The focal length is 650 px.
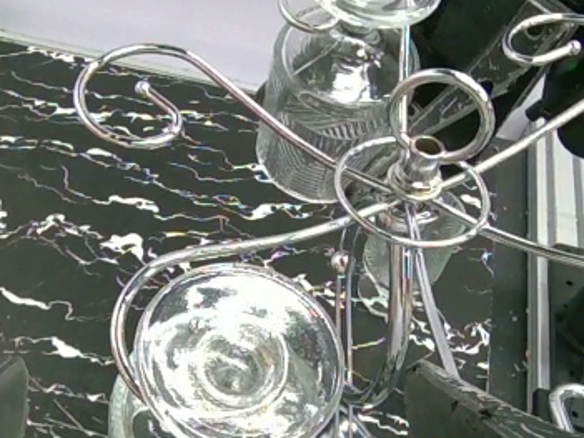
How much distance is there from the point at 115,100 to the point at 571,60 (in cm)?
49.9

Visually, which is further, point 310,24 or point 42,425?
point 42,425

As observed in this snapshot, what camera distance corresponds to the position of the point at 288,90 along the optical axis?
30.2 centimetres

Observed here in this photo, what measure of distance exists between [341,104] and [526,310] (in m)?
0.41

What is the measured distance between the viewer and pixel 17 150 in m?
0.68

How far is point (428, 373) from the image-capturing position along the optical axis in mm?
136

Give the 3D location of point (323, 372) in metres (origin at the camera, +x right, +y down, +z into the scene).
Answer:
(0.009, 0.043, 0.182)

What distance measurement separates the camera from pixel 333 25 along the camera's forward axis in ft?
0.93

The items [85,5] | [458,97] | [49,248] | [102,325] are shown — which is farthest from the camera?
[85,5]

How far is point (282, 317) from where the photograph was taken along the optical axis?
190mm

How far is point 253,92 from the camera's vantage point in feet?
2.75

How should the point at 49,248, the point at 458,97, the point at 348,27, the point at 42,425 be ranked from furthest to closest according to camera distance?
the point at 49,248
the point at 42,425
the point at 458,97
the point at 348,27

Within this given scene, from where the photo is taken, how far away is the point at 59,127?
0.71 meters

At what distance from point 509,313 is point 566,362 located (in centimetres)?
6.6

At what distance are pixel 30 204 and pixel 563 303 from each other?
51.9 cm

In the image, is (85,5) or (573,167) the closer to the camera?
(573,167)

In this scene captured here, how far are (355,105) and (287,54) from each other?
0.04m

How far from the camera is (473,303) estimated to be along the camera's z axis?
621mm

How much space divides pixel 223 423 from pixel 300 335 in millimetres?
34

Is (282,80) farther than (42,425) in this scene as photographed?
No

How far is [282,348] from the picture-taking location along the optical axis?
0.605 ft

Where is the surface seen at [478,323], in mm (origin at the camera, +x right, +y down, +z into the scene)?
(169, 97, 607)

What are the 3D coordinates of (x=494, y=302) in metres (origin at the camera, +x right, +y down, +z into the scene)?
(0.190, 0.080, 0.630)
